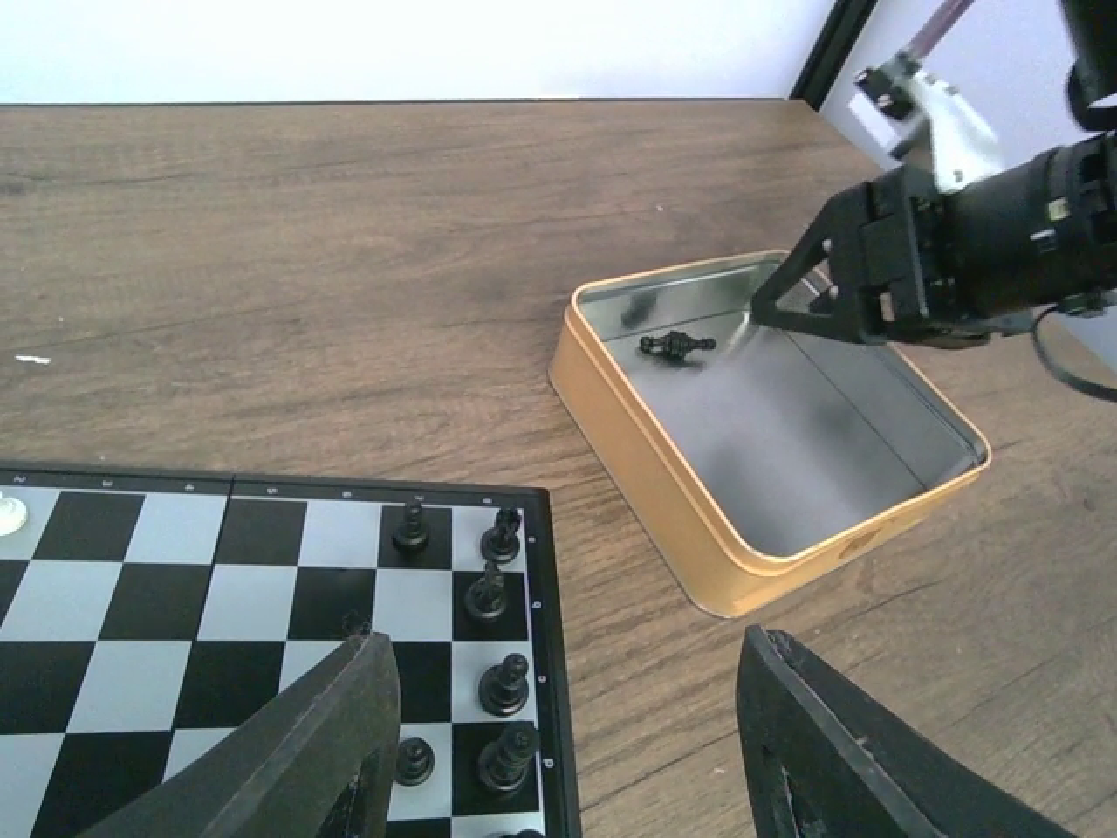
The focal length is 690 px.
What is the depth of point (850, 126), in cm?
77.9
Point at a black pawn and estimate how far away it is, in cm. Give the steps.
Pixel: (501, 690)
Edge pixels: (479, 684), (527, 684)
Span in pixels = 527 - 479 = 48 px
Real span ≈ 1.9 cm
Depth = focal length · real span / span in pixels = 690 · 1.9 / 48 = 27.3 cm
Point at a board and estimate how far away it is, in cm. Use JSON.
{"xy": [168, 601], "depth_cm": 25.9}
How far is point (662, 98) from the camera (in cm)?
71.4
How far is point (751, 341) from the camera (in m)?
0.464
